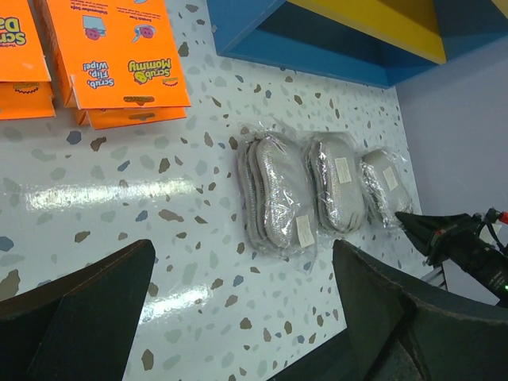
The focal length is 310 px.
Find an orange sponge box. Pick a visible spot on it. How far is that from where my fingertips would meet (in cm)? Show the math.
Where the fingertips would meet: at (241, 244), depth ~ 14.8 cm
Orange sponge box: at (121, 73), depth ~ 26.2 cm
Ahead = object depth - fingertip depth = 26.2 - 14.8 = 11.4 cm
Right of the fingertips ~ -11.0 cm
Down from the fingertips ~ -12.7 cm
Total distance = sqrt(ahead**2 + right**2 + down**2) = sqrt(11.4**2 + (-11.0)**2 + (-12.7)**2) = 20.3 cm
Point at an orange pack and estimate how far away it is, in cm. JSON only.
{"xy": [25, 79], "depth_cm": 21.7}
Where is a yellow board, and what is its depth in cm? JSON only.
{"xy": [405, 24], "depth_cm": 53.5}
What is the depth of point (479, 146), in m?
0.711
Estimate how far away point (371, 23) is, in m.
0.449
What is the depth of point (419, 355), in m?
0.071
